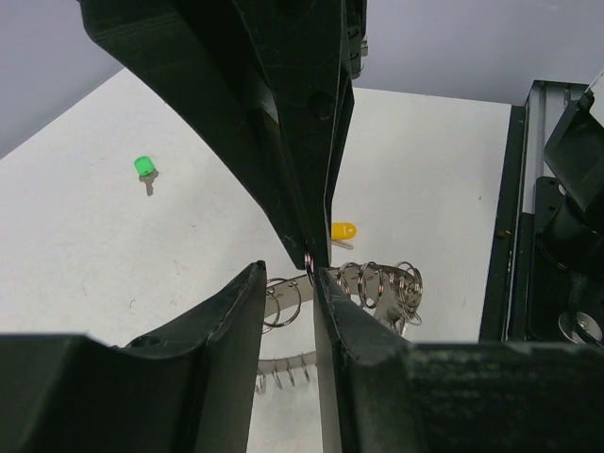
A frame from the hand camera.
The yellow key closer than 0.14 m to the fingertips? no
